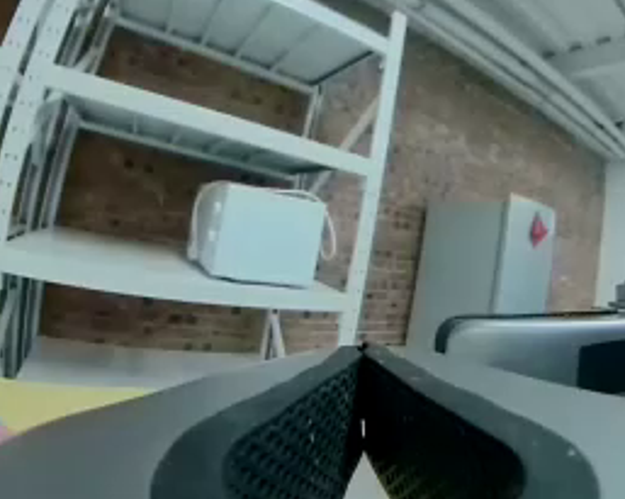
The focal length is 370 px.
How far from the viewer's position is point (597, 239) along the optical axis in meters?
3.403

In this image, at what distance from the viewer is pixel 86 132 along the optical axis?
1.310m

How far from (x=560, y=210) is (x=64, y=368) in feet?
11.905

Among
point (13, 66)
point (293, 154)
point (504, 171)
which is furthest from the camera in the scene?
point (504, 171)

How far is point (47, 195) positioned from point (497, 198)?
2628 millimetres

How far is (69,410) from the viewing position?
2.422 feet

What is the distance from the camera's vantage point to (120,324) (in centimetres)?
148.4

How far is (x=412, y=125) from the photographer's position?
202.4 centimetres

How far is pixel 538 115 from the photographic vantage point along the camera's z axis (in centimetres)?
267.8

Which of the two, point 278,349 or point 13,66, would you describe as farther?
point 278,349

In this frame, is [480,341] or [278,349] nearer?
[480,341]

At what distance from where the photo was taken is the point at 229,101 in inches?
60.71

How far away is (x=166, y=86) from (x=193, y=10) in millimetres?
395

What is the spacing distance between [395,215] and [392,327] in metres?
0.649

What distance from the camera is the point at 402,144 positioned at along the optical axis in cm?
200.1

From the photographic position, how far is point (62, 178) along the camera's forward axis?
124.2 centimetres

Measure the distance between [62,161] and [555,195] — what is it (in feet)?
11.577

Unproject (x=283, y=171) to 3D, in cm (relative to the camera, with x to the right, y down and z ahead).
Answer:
(-13.2, -34.1, 161.2)

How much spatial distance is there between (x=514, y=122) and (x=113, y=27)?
2.736 m

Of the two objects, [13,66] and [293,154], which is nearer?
[13,66]

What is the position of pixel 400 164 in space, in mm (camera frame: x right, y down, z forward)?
(497, -476, 2012)

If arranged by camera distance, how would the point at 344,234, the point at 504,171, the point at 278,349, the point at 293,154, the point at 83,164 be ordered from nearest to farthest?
the point at 293,154, the point at 83,164, the point at 278,349, the point at 344,234, the point at 504,171

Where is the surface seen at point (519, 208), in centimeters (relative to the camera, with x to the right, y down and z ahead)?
(100.3, -17.1, 163.1)
